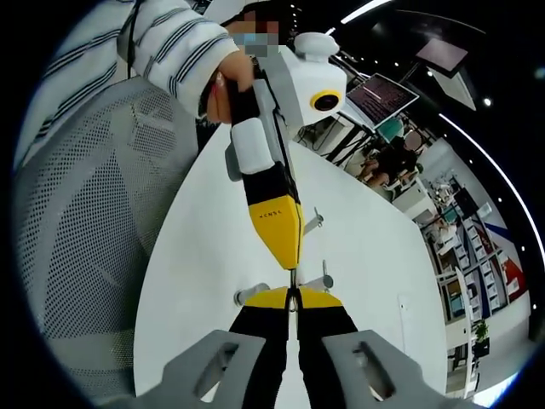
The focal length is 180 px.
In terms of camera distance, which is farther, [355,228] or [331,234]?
[355,228]

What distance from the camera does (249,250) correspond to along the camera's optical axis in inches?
10.21

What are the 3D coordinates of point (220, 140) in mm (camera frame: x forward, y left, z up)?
(365, 144, 153)

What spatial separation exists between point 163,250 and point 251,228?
0.141m

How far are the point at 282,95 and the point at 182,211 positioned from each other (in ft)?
0.682

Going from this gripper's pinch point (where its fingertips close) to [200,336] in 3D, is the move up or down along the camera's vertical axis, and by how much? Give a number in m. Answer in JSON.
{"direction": "down", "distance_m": 0.086}

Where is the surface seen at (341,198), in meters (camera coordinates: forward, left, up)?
(0.505, -0.166, 0.030)

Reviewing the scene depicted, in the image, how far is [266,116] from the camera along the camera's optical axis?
9.9cm

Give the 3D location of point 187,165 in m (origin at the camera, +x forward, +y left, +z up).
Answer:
(0.292, 0.179, 0.079)

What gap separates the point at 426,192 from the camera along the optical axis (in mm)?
2706

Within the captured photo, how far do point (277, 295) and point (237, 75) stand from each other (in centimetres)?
15.9

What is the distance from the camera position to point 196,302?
0.576 ft

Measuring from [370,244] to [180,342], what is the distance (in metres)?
0.479

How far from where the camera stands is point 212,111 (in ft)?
0.445

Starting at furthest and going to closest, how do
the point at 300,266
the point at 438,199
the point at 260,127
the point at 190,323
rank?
the point at 438,199
the point at 300,266
the point at 190,323
the point at 260,127

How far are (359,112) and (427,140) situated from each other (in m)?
5.858

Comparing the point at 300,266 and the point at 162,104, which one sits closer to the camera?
the point at 162,104

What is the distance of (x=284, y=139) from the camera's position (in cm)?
15.6

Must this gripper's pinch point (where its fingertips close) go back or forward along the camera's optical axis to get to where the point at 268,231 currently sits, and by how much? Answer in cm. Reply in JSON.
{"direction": "back", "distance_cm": 2.0}

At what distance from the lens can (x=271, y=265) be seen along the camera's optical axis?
0.865ft

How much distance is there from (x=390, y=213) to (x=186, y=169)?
2.479 ft

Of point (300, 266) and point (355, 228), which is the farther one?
point (355, 228)

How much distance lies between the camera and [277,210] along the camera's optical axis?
10.3 cm

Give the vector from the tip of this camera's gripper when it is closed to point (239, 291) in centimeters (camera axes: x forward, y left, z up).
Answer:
(8.7, 6.3, -4.7)

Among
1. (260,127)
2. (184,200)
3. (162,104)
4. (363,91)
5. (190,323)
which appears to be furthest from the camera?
(363,91)

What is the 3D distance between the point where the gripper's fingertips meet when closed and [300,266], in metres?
0.170

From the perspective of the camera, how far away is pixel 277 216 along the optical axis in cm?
10.3
